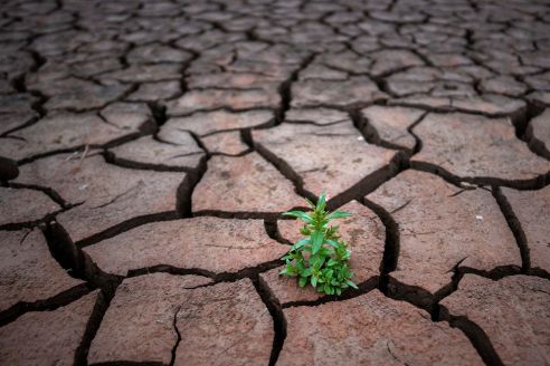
How much jaw opening does the green sprout require? Give it in metres. Round it.
Answer:
0.07
Compute the depth of the green sprout in camera coordinates. Give it in metres. Round it.
Answer:
0.51
The green sprout — how long is it? Give it in metres. Round it.
Answer:
0.10
